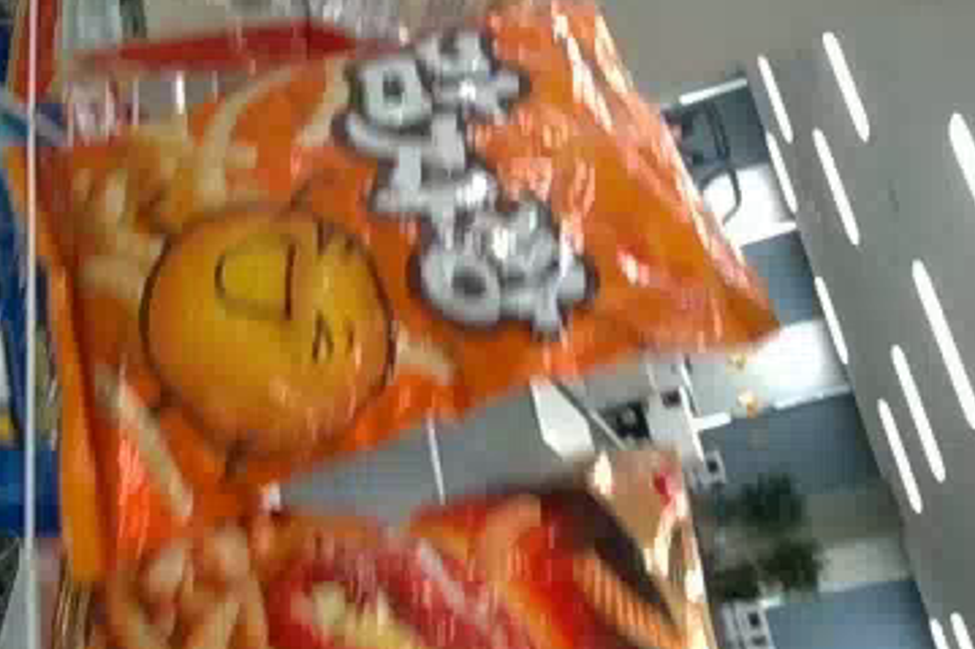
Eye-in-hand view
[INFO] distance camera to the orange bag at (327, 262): 333 mm
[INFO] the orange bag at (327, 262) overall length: 213 mm
